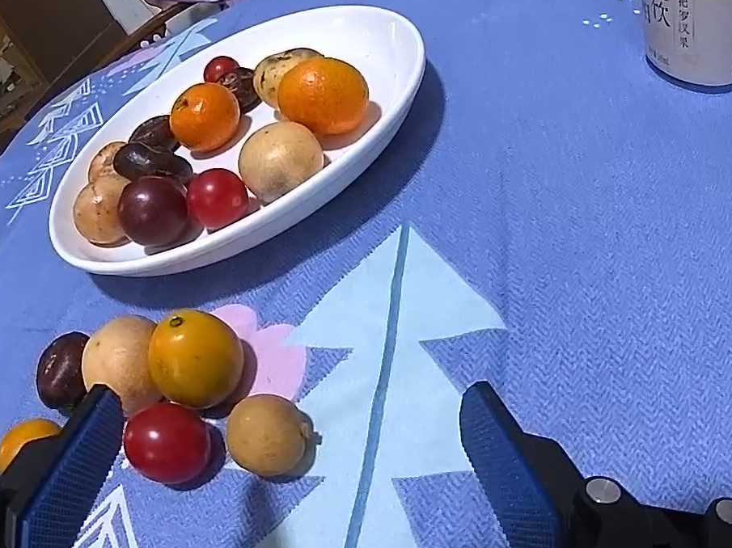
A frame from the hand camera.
For horizontal centring in the image, the red tomato located at (x=165, y=439) has to move to the right.
As the camera sees it, getting the red tomato located at (x=165, y=439) to the small tan fruit located at (x=268, y=431) takes a move of 0.037 meters right, 0.008 meters up and 0.010 meters back.
